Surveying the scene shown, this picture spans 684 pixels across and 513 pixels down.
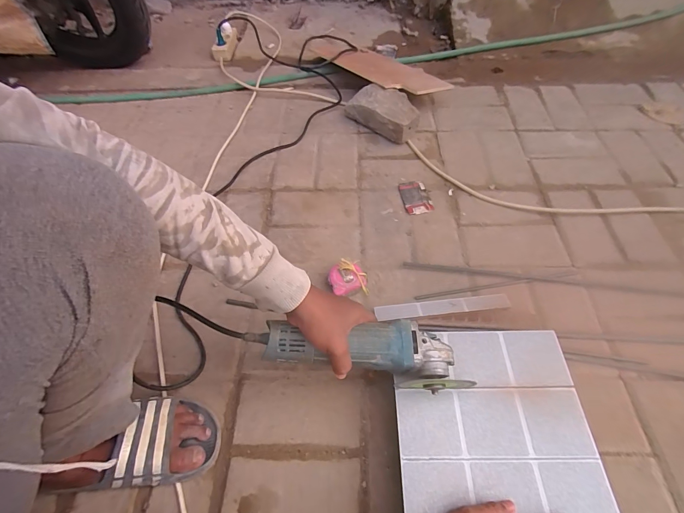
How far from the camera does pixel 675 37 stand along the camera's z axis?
3.582ft

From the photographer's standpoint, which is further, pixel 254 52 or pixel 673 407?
pixel 254 52

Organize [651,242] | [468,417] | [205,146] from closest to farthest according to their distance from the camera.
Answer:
[468,417], [651,242], [205,146]

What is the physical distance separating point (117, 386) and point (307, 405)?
275 mm

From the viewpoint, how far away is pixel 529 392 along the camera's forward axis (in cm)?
46.0

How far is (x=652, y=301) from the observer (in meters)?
0.61

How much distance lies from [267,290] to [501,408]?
0.36 m

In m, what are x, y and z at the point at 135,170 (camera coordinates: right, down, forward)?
(-0.189, -0.079, 0.302)

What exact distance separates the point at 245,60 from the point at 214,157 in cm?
53.8

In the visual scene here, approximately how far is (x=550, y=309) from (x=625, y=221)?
1.009 feet

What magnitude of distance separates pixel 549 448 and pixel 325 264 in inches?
18.26

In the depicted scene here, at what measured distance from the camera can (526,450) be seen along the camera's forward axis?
0.42 metres

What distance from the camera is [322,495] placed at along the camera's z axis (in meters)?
0.48

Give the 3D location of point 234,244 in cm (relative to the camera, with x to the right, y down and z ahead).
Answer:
(-11.4, -1.3, 35.1)

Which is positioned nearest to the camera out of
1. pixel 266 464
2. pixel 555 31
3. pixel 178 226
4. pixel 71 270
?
pixel 71 270

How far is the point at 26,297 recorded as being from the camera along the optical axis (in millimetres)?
193

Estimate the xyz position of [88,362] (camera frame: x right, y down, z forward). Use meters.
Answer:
(-0.186, 0.077, 0.243)

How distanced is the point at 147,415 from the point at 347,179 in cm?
61.5

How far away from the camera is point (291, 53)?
119.2cm

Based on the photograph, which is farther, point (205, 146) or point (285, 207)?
point (205, 146)

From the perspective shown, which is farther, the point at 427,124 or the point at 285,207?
the point at 427,124

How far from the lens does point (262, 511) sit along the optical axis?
0.47 m

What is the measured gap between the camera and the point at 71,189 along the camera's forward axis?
204mm
